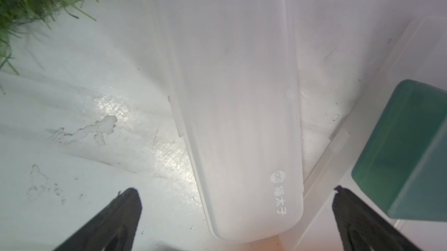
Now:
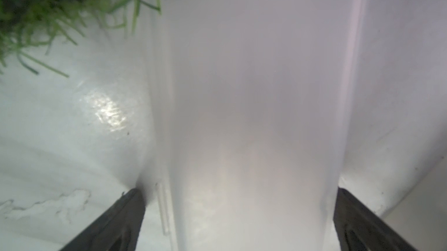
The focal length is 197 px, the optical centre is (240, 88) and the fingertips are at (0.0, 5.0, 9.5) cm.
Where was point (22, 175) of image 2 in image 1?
[69, 107]
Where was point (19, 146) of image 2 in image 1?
[65, 84]
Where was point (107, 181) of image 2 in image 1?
[128, 107]
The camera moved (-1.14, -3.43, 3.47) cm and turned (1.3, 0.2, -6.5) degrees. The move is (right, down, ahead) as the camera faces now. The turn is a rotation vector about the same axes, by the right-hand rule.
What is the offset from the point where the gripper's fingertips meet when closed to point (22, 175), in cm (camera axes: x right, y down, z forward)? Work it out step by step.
In image 1: (69, 107)
Lens distortion: small
Without the rotation = (69, 107) rotated by (-1.3, -0.2, 6.5) degrees = (66, 92)
Shift in y = 92 - 175 = -83 px
Pixels from centre = 92 - 88 = 4 px
Depth = (focal length × move down - pixels from centre × move ahead) / shift = (197 × (-3.43) - 4 × 3.47) / (-83) = (-675.71 - 13.88) / (-83) = -689.59 / (-83) = 8.3 cm
Right of the camera ≈ -9.3 cm
Down from the camera ≈ 3.5 cm
Offset = (right, down, depth) - fingertips = (-9.3, 3.5, 8.3) - (0.0, 5.0, 9.5) = (-9.3, -1.5, -1.2) cm
Between the fingers? no
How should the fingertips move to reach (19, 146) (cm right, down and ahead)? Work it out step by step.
In image 1: (65, 84)
Lens distortion: small
Without the rotation = (65, 84) rotated by (-1.3, -0.2, 6.5) degrees = (65, 69)
Shift in y = 69 - 146 = -77 px
Pixels from centre = 69 - 88 = -19 px
Depth = (focal length × move down - pixels from centre × move ahead) / shift = (197 × (-3.43) - (-19) × 3.47) / (-77) = (-675.71 - (-65.93)) / (-77) = -609.78 / (-77) = 7.9 cm
Right of the camera ≈ -9.0 cm
Down from the camera ≈ 2.2 cm
Offset = (right, down, depth) - fingertips = (-9.0, 2.2, 7.9) - (0.0, 5.0, 9.5) = (-9.0, -2.8, -1.6) cm
Between the fingers? no
